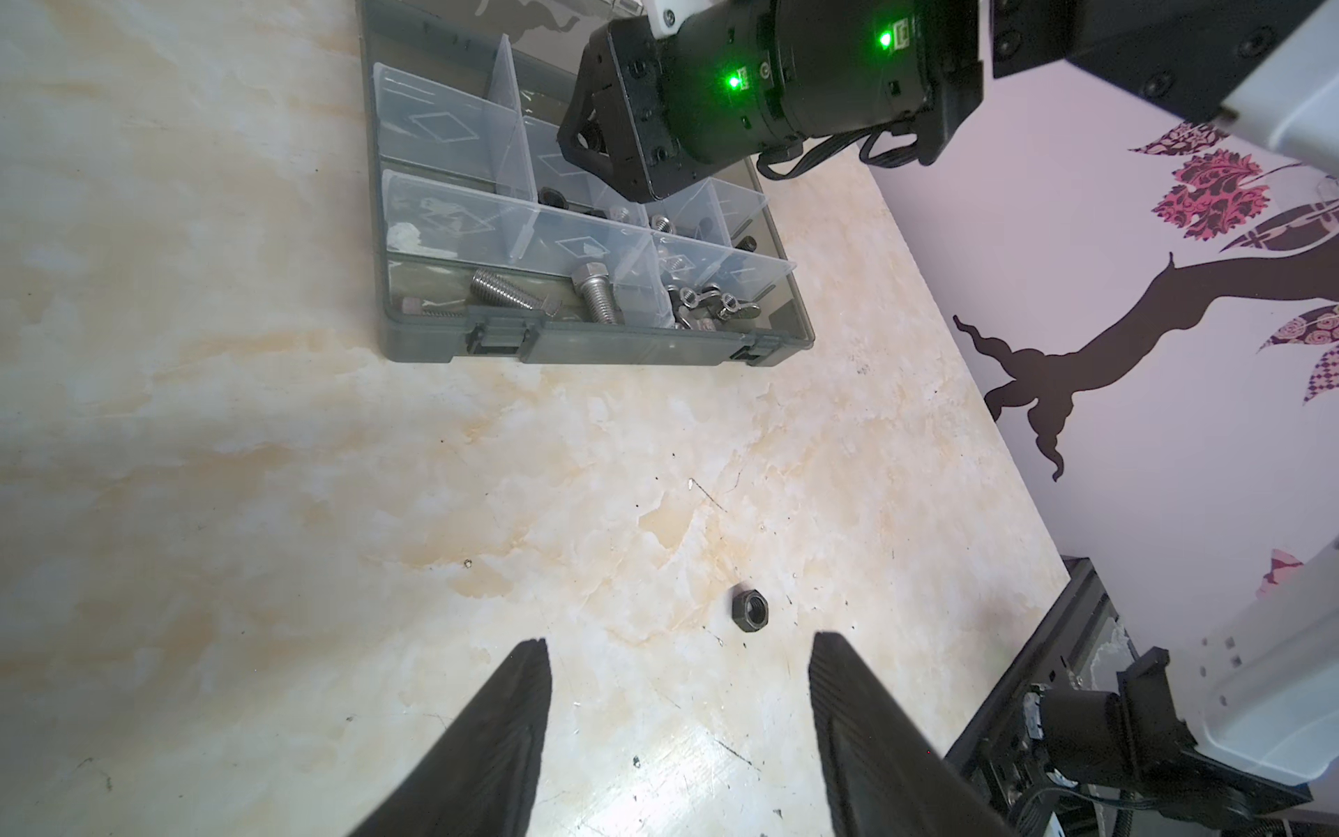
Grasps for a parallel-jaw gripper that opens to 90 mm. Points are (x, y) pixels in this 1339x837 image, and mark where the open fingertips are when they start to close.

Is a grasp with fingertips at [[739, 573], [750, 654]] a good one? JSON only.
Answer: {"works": true}

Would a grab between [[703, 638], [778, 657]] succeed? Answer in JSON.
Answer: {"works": false, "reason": "misses"}

